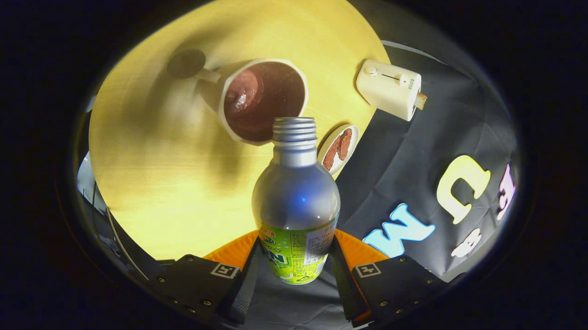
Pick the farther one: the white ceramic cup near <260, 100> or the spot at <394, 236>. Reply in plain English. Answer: I think the spot at <394, 236>.
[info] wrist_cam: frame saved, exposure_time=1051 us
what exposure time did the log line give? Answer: the log line gave an exposure time of 1051 us.
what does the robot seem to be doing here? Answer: it seems to be moving a silver and green bottle, maybe to pour it into the container in front of it.
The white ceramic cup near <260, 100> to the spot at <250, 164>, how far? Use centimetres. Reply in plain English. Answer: I get 14.5 centimetres.
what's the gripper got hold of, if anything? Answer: it's holding a silver bottle with a green label.
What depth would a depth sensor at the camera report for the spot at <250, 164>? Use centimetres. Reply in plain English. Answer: That's 28.4 centimetres.
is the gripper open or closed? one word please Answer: closed
